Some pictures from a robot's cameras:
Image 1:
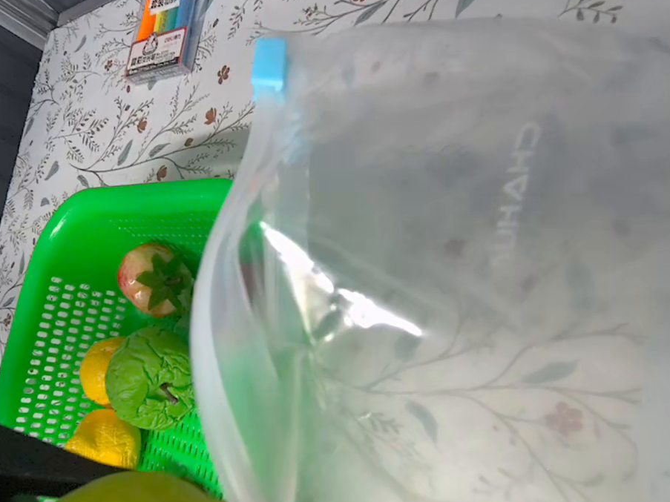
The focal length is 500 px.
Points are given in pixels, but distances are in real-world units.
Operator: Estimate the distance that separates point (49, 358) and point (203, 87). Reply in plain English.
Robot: approx 274 mm
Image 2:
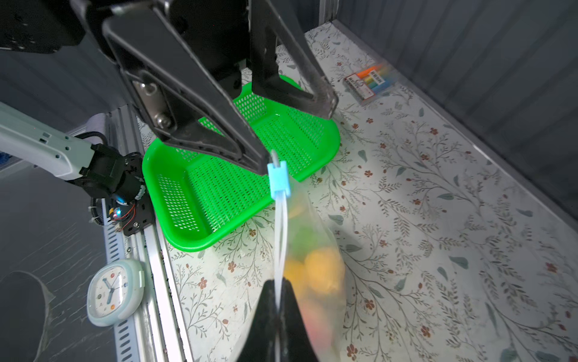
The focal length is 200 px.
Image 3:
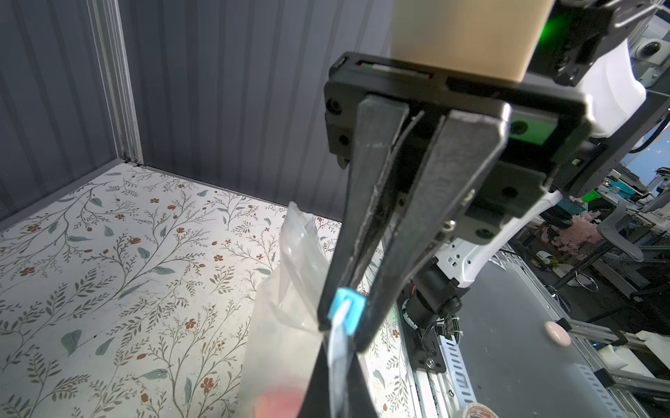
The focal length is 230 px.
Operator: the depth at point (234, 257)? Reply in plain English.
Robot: It's 482 mm away.
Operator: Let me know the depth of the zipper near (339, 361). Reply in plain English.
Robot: Depth: 69 mm.
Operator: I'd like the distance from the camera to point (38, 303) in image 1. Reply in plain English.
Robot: Approximately 387 mm.
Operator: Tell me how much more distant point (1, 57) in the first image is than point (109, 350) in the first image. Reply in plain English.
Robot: Depth difference is 309 mm.
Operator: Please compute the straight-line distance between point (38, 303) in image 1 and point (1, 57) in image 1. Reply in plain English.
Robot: approx 499 mm
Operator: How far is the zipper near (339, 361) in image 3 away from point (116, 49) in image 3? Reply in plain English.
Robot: Around 750 mm, point to point.
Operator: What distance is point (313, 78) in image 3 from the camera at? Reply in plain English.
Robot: It's about 543 mm away.
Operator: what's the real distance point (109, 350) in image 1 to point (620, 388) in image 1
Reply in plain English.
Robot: Best guess: 344 mm.
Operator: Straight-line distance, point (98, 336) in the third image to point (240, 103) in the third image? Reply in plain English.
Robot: About 487 mm, straight-line.
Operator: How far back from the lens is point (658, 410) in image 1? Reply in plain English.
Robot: Estimated at 240 mm.
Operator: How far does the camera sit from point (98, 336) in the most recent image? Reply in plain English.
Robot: Estimated at 319 mm.
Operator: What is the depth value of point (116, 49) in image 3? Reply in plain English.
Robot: It's roughly 512 mm from the lens.
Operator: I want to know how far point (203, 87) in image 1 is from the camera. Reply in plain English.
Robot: The depth is 483 mm.
